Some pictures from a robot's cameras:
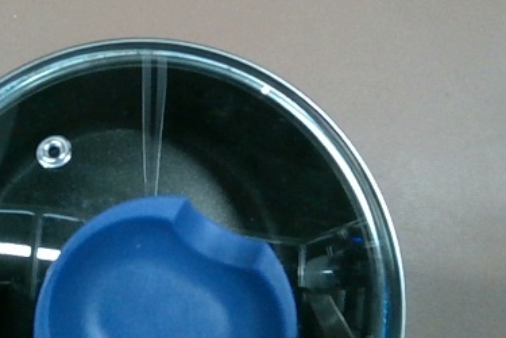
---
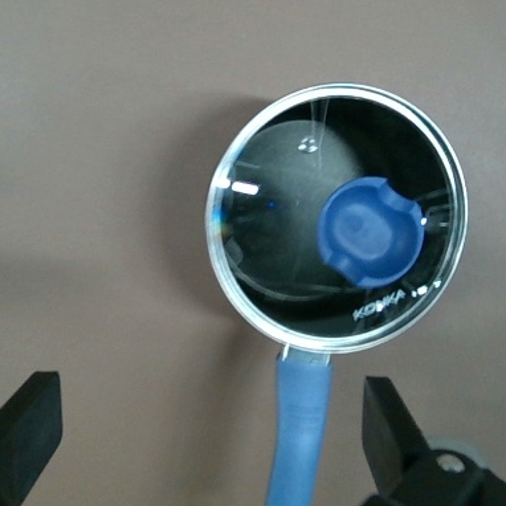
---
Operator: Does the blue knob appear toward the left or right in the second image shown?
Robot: right
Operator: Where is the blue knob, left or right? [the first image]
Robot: left
